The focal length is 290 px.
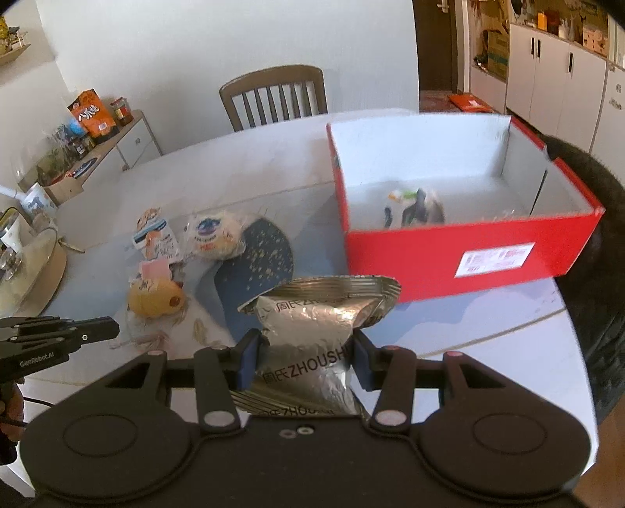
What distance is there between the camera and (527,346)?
0.220 metres

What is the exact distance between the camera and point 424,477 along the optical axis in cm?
3.9

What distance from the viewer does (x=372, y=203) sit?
379 millimetres

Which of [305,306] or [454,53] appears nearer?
[305,306]

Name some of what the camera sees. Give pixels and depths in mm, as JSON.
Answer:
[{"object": "red box", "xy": [469, 249], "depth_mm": 214}]

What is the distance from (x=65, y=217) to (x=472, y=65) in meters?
3.280

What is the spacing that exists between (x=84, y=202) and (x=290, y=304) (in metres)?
0.818

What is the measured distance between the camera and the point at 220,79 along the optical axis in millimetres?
1030

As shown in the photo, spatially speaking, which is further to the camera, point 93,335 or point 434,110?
point 434,110

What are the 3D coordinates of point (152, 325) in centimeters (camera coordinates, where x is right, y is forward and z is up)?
(-19.3, 32.4, -7.4)

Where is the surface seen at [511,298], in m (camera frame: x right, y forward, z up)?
(0.221, 0.256, -0.035)

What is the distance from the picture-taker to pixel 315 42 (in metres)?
0.941

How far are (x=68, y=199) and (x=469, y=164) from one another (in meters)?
1.092

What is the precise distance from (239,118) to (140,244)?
98.5 centimetres

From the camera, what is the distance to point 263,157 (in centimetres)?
53.0

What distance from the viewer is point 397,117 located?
32.7 centimetres

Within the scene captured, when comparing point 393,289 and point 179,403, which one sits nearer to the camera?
point 393,289

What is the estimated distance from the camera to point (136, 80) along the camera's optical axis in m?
0.950
